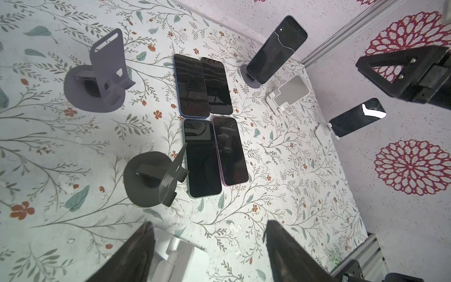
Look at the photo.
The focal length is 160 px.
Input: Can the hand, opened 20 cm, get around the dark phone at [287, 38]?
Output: Yes
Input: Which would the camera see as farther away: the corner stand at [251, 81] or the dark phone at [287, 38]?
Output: The corner stand
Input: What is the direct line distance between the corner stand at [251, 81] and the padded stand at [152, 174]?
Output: Around 40.5 cm
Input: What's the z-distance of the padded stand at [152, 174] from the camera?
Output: Around 22.5 cm
